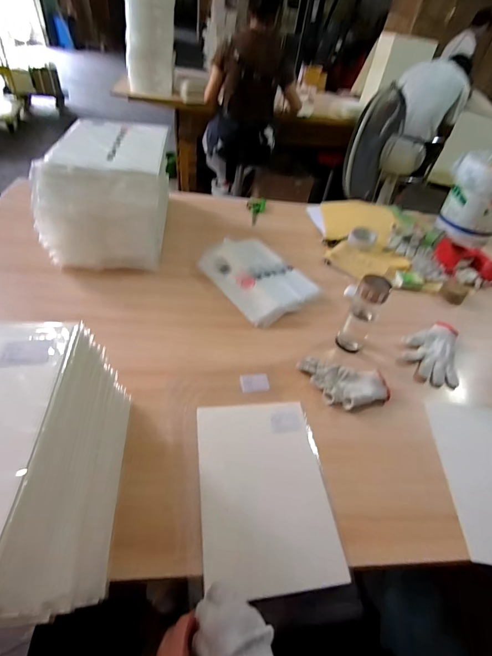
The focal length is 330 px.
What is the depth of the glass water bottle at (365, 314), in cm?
72.3
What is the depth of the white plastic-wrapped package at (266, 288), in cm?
90.2
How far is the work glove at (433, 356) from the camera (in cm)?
77.8
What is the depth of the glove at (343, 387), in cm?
68.0
